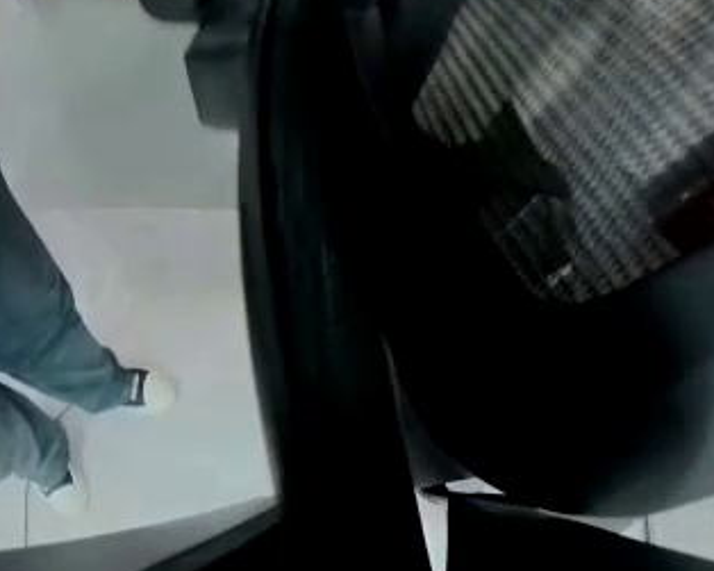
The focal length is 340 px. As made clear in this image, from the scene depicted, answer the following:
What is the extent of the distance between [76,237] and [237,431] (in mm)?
819

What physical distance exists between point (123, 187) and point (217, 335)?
0.516m

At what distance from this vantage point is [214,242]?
1.125 meters

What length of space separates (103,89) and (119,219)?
47.6cm

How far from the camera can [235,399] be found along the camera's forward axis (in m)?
0.988

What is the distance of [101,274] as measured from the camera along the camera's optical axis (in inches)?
41.16

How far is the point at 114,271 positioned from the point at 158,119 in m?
0.593

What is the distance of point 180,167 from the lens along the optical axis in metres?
0.844

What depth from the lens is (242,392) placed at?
1.003m

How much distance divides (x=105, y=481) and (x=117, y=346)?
40.5 centimetres

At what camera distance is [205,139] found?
2.560 ft

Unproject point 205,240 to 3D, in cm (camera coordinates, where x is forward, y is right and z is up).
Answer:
(111.2, -49.7, 15.7)

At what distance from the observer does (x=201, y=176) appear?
34.72 inches

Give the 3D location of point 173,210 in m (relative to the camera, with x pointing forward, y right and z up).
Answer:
(0.992, -0.548, 0.234)

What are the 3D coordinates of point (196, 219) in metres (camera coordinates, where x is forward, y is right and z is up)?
(1.098, -0.524, 0.223)

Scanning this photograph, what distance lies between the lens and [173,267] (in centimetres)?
110.1

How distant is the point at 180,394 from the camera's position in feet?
3.135

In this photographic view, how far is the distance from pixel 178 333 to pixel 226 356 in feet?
0.565
